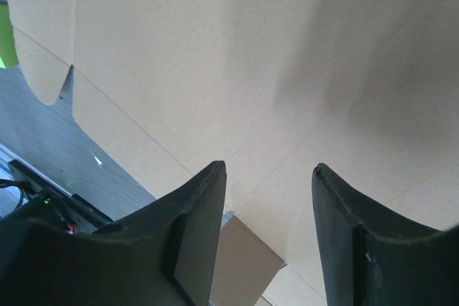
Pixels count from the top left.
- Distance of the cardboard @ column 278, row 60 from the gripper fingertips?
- 60 mm in a straight line.
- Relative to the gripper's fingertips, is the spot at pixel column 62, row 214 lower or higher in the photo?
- In the photo, the spot at pixel column 62, row 214 appears lower than the gripper's fingertips.
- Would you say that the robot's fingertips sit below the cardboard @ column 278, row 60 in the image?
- Yes.
